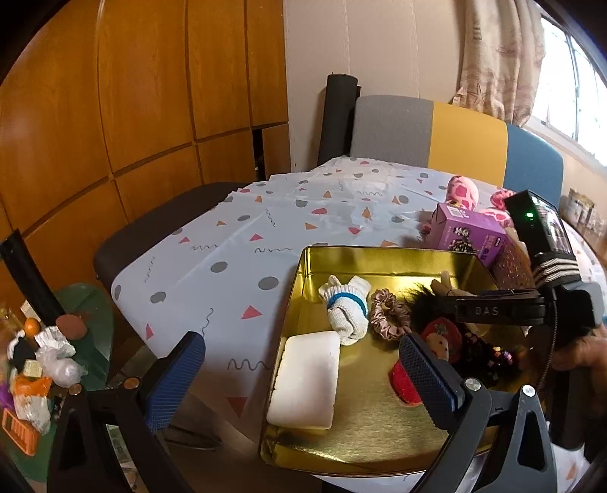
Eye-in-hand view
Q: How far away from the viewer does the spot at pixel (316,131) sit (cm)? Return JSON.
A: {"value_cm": 130.8}
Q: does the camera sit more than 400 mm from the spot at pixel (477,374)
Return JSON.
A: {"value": false}
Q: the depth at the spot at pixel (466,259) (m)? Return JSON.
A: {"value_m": 0.300}
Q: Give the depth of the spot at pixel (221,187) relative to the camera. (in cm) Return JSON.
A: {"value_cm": 74.9}
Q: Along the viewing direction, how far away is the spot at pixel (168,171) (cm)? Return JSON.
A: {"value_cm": 72.8}
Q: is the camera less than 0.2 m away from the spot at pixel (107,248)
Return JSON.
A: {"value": false}
